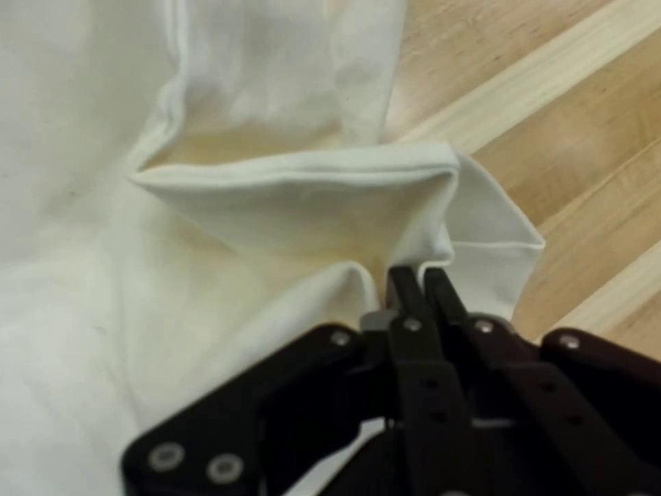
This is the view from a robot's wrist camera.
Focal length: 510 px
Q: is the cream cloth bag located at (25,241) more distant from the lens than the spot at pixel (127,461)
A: Yes
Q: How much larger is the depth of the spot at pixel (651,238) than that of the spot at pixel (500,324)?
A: 162 mm
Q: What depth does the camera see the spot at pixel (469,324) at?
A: 128 mm
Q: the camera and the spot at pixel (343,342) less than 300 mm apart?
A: Yes
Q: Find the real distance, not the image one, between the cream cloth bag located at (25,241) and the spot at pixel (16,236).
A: 4 mm
